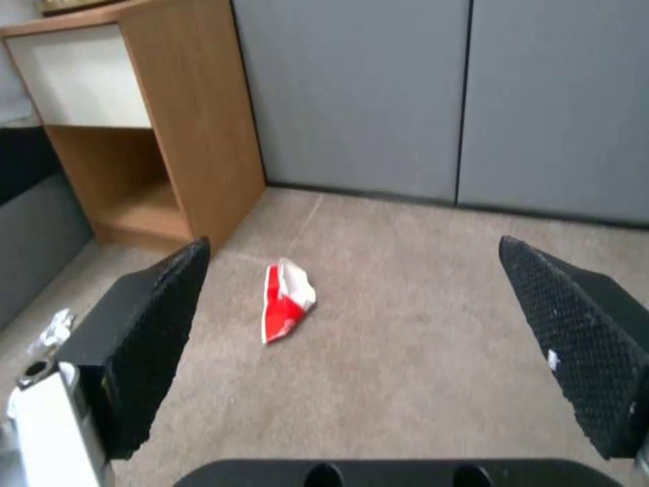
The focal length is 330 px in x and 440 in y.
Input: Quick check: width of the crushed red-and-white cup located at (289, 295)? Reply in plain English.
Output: That'd be about 10.6 centimetres.
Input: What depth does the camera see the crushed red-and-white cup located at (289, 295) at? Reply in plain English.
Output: Somewhere near 67.1 centimetres.
